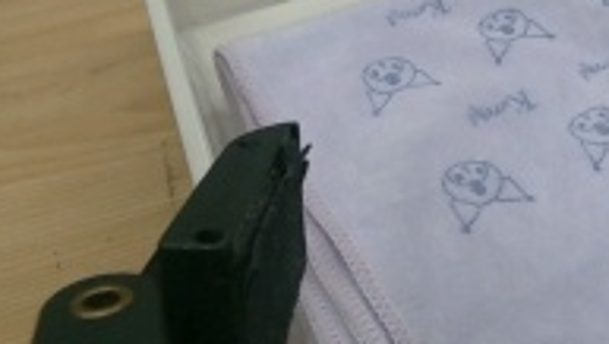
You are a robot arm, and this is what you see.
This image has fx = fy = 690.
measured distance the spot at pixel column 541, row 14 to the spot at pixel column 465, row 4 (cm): 3
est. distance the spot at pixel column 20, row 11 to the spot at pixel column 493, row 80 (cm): 23
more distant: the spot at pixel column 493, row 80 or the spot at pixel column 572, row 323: spot at pixel column 493, row 80
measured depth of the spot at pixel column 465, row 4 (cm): 27
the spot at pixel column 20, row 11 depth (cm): 35
